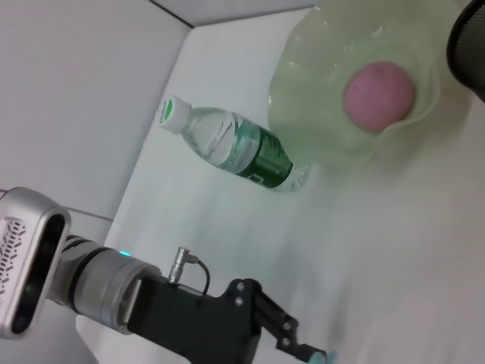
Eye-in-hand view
check: width of the bottle < 80 millimetres? True or false? -> True
Estimate how far from the lens the bottle is. A rough figure will do. -> Roughly 453 millimetres from the viewpoint.
